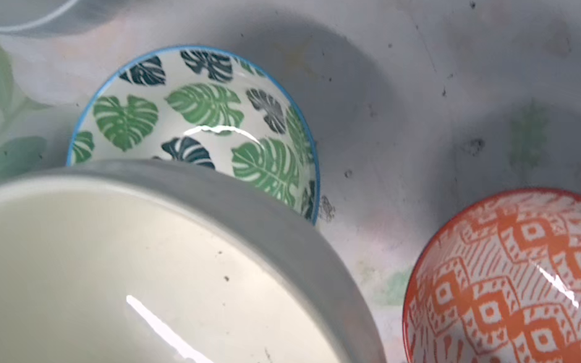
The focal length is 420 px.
Pixel (178, 145) or pixel (52, 155), which one's closer?
pixel (178, 145)
Measure pixel (208, 349) to the leaf-print bowl at pixel (195, 114), straight line.
around 13.4 cm
distance camera pixel (410, 142)
around 23.1 cm
please estimate depth for the leaf-print bowl at pixel (195, 114)
around 24.2 cm
is pixel (340, 113) further away than 11 cm from cam
Yes or no?
yes
Determine whether pixel (551, 11) is positioned at a distance of less than 16 cm from the camera. Yes or no?
no
Is pixel (208, 349) at less than 10 cm from the camera? Yes or no?
no
Next, the distance between pixel (203, 15) and pixel (52, 155).
around 12.6 cm
